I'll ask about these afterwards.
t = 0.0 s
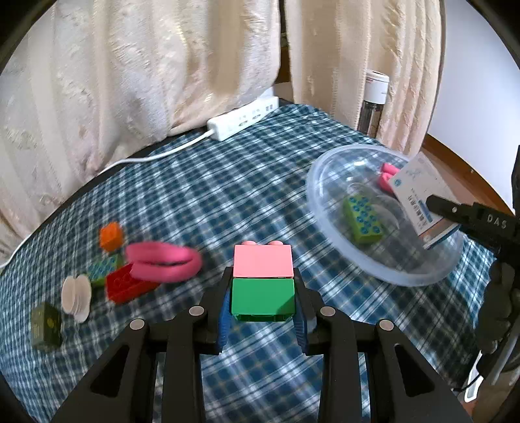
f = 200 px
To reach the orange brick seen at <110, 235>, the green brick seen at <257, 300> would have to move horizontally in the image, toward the left.
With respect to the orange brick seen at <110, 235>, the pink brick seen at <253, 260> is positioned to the right in the frame.
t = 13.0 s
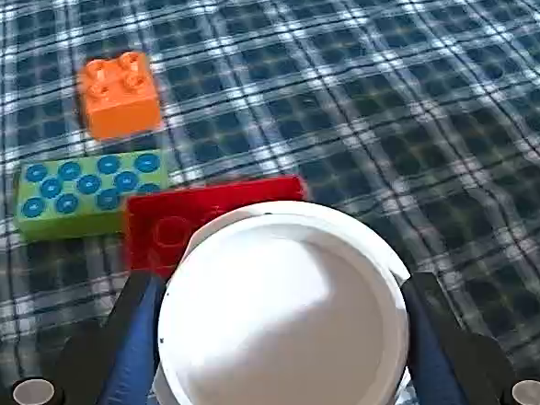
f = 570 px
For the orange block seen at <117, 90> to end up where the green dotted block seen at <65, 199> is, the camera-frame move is 0.4 inches left, 1.7 inches down and 1.4 inches back.
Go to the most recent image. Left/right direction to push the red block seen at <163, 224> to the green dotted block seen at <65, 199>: left.
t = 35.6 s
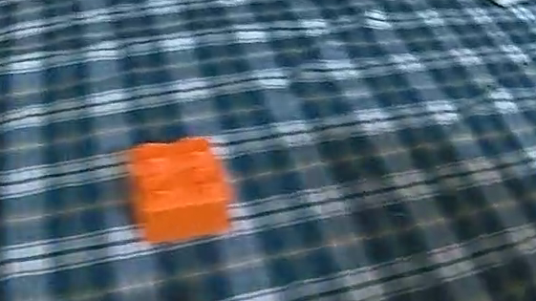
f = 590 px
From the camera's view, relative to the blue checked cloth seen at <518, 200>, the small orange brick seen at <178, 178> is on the left.
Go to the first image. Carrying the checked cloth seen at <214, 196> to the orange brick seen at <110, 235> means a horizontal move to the left in the frame.
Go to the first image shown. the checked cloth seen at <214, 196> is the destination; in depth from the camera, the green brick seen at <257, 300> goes farther
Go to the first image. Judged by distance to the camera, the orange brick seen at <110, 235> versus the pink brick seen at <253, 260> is farther.
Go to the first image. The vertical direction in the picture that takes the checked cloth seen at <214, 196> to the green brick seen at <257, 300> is down.
